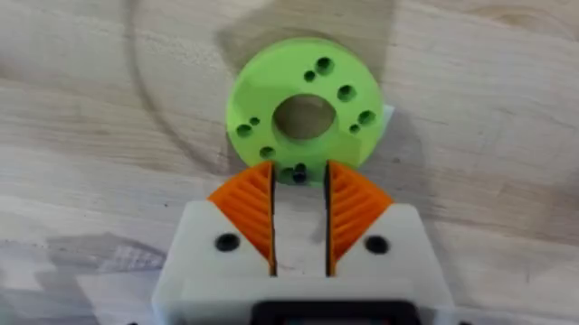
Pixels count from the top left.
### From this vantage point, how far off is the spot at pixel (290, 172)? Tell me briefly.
Roughly 21.2 cm from the viewpoint.

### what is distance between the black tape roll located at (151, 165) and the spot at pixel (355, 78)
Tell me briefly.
I can't find the black tape roll in this picture.

